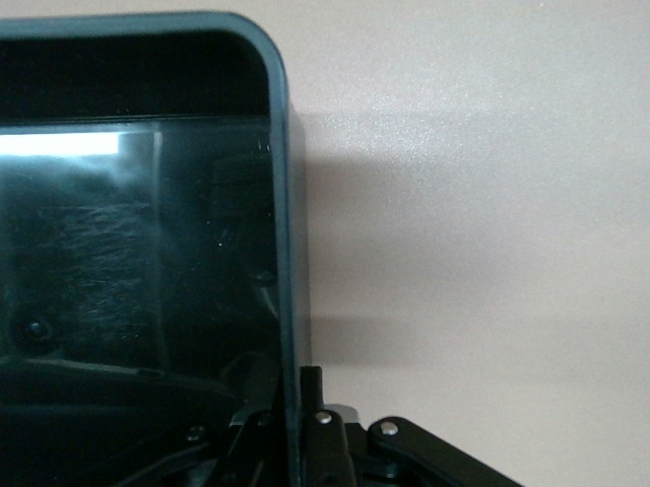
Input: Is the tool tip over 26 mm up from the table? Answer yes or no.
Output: yes
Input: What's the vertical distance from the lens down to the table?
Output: The camera is at 196 mm.
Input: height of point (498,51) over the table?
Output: Its height is 0 mm.
